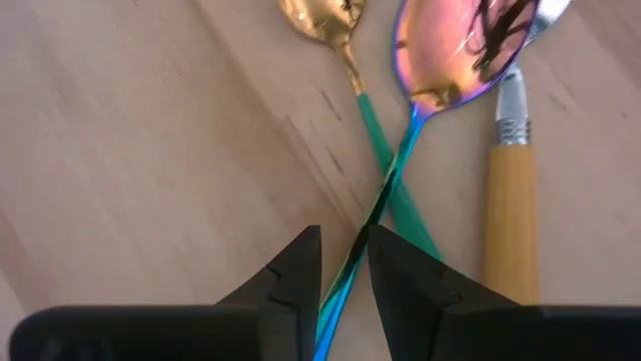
Prompt: How far is the green handle at pixel (377, 132) from the end of the gripper fingers?
Response: Approximately 4.1 centimeters.

Prompt: Quick check: fingertips to the iridescent spoon at pixel (452, 50), along the approach axis, how far?
Response: Approximately 2.6 centimeters.

Prompt: Horizontally speaking, is the iridescent spoon at pixel (452, 50) right of the tool tip?
Response: Yes.

